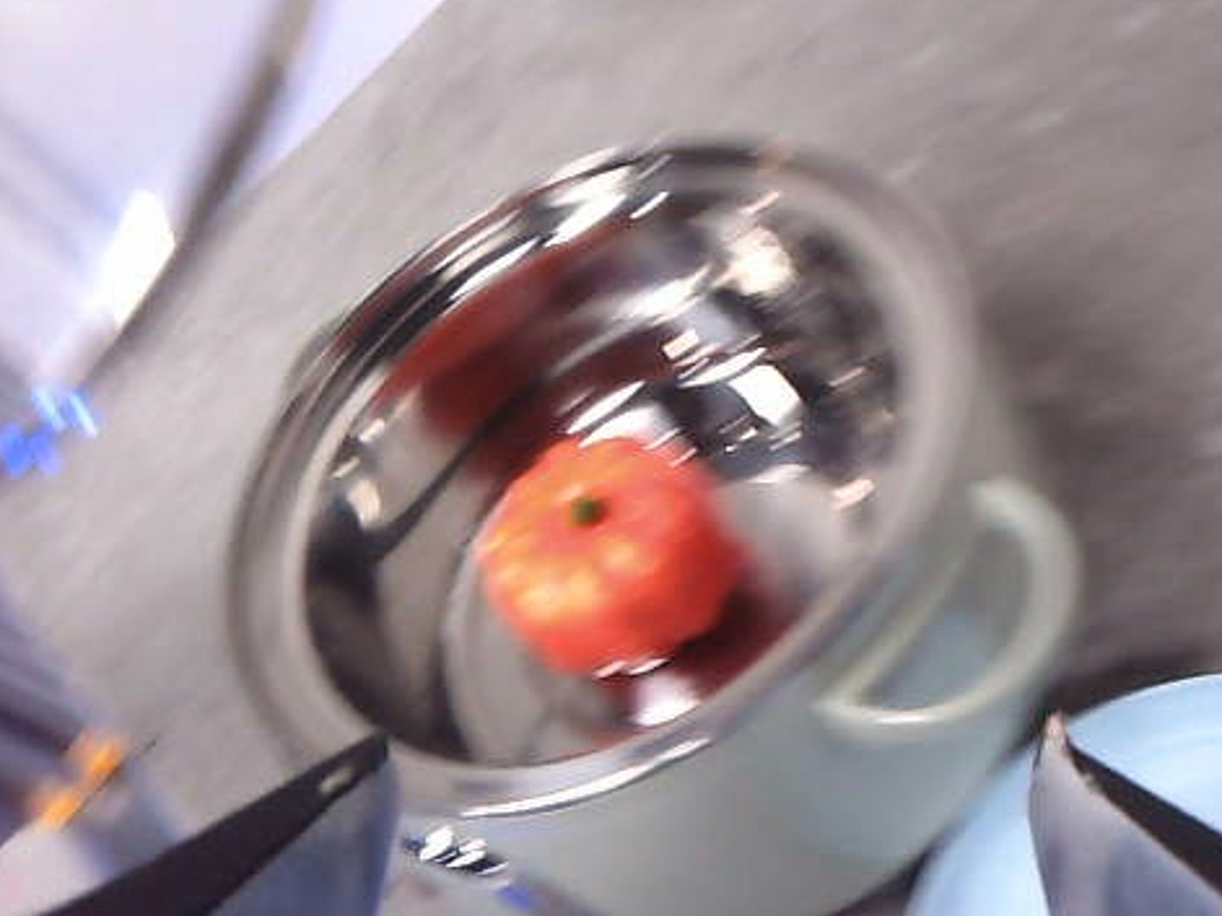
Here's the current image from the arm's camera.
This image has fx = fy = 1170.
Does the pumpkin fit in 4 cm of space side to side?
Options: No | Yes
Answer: No
